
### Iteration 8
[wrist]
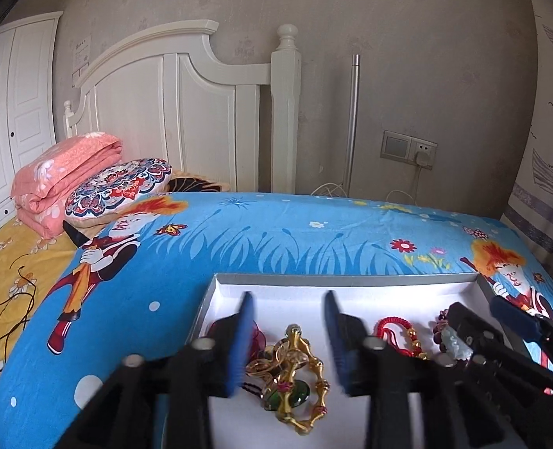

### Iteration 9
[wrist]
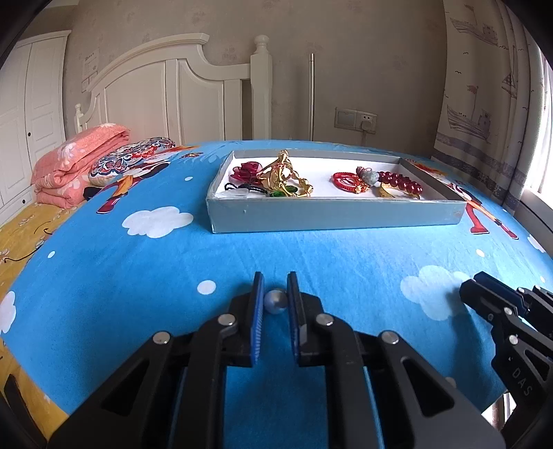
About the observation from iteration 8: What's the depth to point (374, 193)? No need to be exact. ~29 inches
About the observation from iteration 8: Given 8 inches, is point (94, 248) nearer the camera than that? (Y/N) N
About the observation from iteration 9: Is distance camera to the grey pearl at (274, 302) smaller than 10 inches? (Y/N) Y
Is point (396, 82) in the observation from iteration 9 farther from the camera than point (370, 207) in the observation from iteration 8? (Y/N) Y
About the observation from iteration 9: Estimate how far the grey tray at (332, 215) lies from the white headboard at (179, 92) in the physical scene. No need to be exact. ~39 inches
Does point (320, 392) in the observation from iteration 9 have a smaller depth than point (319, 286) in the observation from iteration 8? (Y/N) Y
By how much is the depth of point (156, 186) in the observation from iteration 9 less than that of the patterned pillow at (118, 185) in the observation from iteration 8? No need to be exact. 10 inches
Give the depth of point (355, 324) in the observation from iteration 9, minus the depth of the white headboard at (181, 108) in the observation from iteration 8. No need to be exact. -26 inches
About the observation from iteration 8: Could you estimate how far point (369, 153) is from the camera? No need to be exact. ~27 inches
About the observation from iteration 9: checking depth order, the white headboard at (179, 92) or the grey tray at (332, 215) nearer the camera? the grey tray
